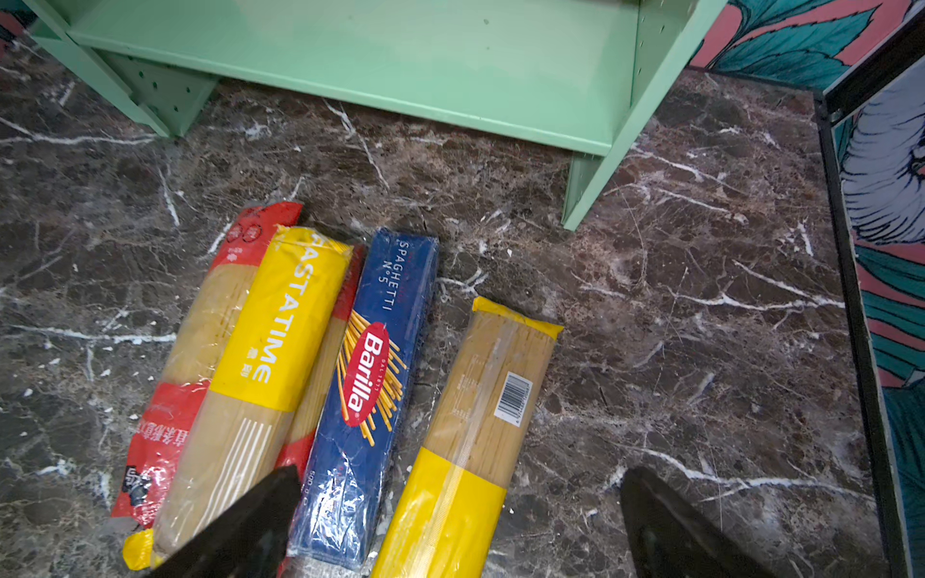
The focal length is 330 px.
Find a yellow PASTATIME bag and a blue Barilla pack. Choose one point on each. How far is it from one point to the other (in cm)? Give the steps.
Yellow PASTATIME bag: pixel (261, 372), depth ≈ 25.3 cm
Blue Barilla pack: pixel (332, 532), depth ≈ 24.3 cm
Gap in the image plane ≈ 12.5 cm
Depth gap = 25.3 − 24.3 = 1.0 cm
Straight-line distance = √(gap in the image plane² + depth gap²) = √(12.5² + 1.0²) = 12.5 cm
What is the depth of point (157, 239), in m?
0.362
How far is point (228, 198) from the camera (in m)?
0.380
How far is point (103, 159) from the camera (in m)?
0.396
